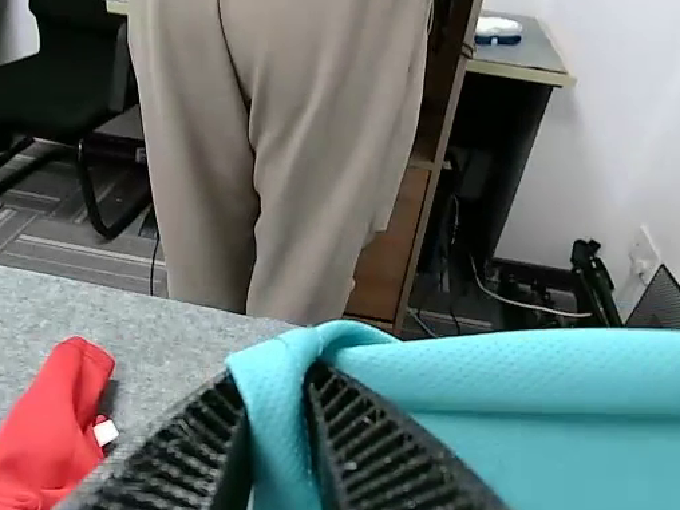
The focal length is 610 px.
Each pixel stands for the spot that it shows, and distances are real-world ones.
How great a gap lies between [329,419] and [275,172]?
0.629 meters

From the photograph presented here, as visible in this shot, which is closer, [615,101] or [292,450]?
[292,450]

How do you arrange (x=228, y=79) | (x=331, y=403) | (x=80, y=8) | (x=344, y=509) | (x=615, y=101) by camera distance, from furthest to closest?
(x=80, y=8) → (x=615, y=101) → (x=228, y=79) → (x=331, y=403) → (x=344, y=509)

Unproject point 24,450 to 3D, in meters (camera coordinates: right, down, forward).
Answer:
(-0.197, 0.122, 0.373)

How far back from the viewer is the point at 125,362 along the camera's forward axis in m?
0.500

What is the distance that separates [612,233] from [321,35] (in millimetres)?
1130

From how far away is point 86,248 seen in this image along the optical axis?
1705 mm

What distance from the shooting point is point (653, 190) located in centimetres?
136.4

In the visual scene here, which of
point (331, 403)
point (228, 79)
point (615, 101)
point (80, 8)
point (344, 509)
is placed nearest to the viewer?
point (344, 509)

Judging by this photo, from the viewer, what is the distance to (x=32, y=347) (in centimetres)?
50.5

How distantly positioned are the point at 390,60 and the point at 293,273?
0.929 ft

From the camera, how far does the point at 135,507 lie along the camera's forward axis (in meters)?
0.083

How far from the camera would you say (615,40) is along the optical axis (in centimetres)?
133.6

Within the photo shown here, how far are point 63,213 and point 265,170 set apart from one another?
135.0 cm

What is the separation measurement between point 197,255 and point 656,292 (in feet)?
3.145

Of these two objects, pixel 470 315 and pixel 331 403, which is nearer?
pixel 331 403

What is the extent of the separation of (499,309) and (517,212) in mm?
260

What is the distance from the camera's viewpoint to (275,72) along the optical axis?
0.652m

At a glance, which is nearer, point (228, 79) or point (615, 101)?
point (228, 79)

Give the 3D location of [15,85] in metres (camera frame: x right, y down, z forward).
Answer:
(-0.889, -0.466, 1.640)

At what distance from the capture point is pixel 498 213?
5.057 feet

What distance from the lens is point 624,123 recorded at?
139.6 cm

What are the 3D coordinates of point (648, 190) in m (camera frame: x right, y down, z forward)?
(0.681, -0.142, 1.386)
